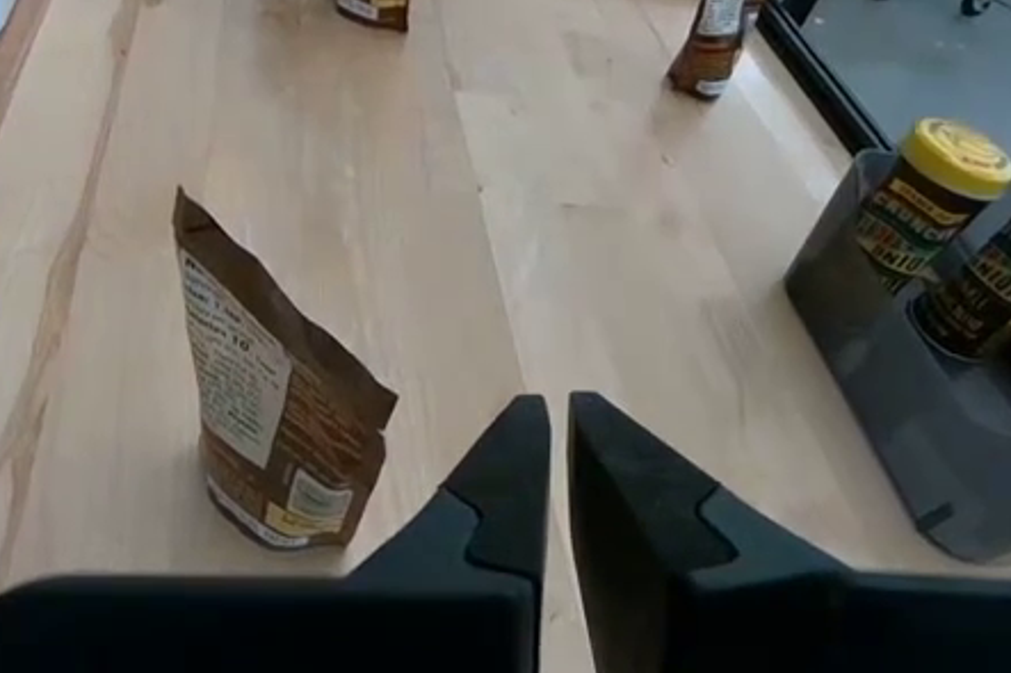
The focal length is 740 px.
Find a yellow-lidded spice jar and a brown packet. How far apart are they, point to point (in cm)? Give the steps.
Yellow-lidded spice jar: pixel (950, 174), depth ~ 33.3 cm
Brown packet: pixel (297, 404), depth ~ 19.6 cm
Gap across the image ~ 27.5 cm
Depth gap = 33.3 - 19.6 = 13.7 cm
Straight-line distance = sqrt(gap across the image**2 + depth gap**2) = sqrt(27.5**2 + 13.7**2) = 30.7 cm
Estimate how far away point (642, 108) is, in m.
0.51
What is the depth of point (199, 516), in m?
0.25
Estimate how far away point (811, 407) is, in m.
0.36
